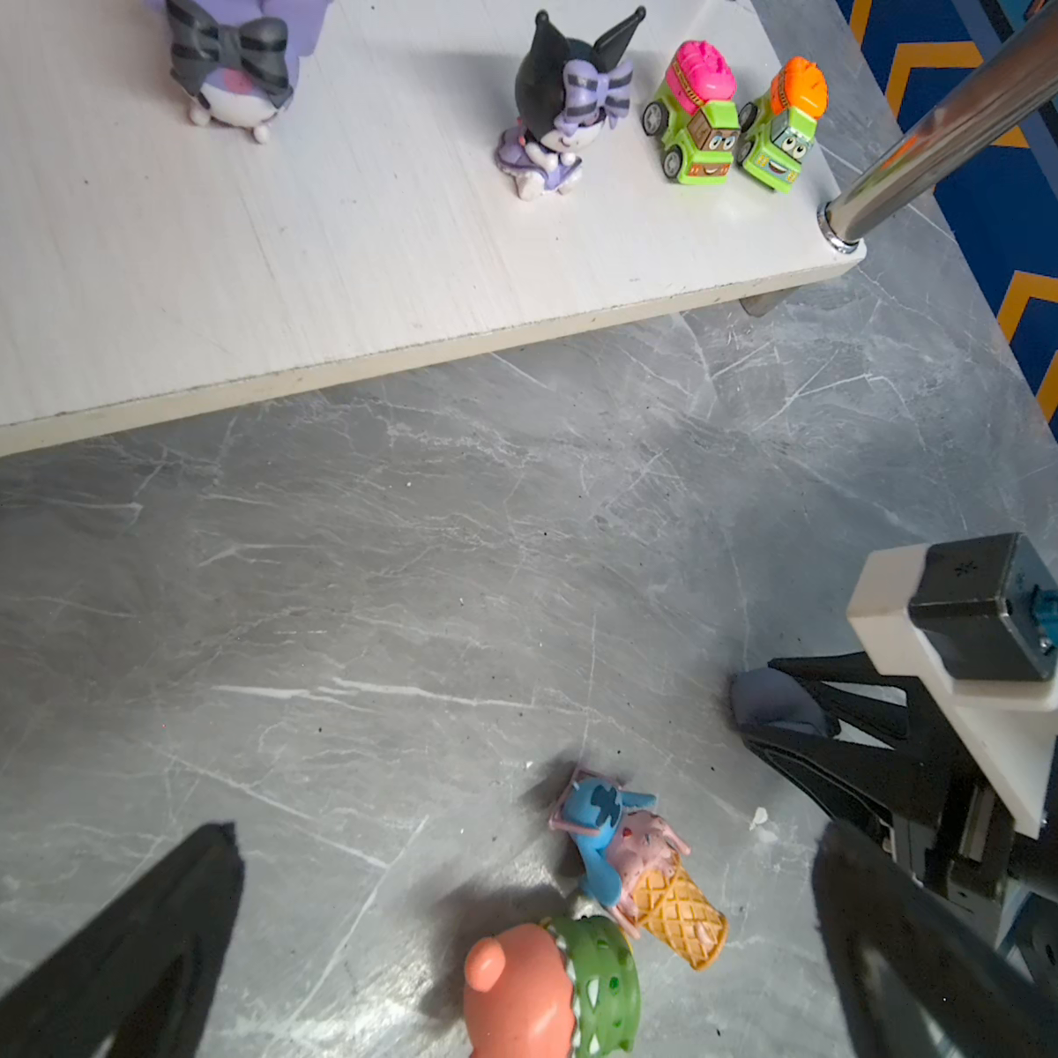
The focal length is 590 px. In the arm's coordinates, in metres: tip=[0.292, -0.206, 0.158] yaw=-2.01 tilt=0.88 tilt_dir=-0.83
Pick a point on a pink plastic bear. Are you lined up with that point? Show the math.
Pink plastic bear: at (645, 846)
Going straight down, the gripper lands at: (357, 791)
Gap right in the image ≈ 0.103 m
Gap up in the image ≈ -0.021 m
Image right, in the arm's axes = (cos(yaw), sin(yaw)) = (cos(-2.01), sin(-2.01)) = (-0.425, -0.905)
Image up, in the arm's axes = (-sin(yaw), cos(yaw)) = (0.905, -0.425)
Move = gap right × image right + gap up × image up = 0.103 × (-0.425, -0.905) + (-0.021) × (0.905, -0.425) = (-0.063, -0.084) m
New position = tip + move = (0.292, -0.206) + (-0.063, -0.084) = (0.229, -0.290) m
Length of the move = √((-0.063)² + (-0.084)²) = 0.105 m
Lined up (within 0.02 m)? 0.105 ≥ 0.02, so no
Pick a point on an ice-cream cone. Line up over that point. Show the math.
Ice-cream cone: at (674, 912)
Going straight down, the gripper lands at: (357, 791)
Gap right in the image ≈ 0.114 m
Gap up in the image ≈ -0.044 m
Image right, in the arm's axes = (cos(yaw), sin(yaw)) = (cos(-2.01), sin(-2.01)) = (-0.425, -0.905)
Image up, in the arm's axes = (-sin(yaw), cos(yaw)) = (0.905, -0.425)
Move = gap right × image right + gap up × image up = 0.114 × (-0.425, -0.905) + (-0.044) × (0.905, -0.425) = (-0.088, -0.084) m
New position = tip + move = (0.292, -0.206) + (-0.088, -0.084) = (0.204, -0.290) m
Length of the move = √((-0.088)² + (-0.084)²) = 0.122 m
Lined up before the move (within 0.02 m)? 0.122 ≥ 0.02, so no
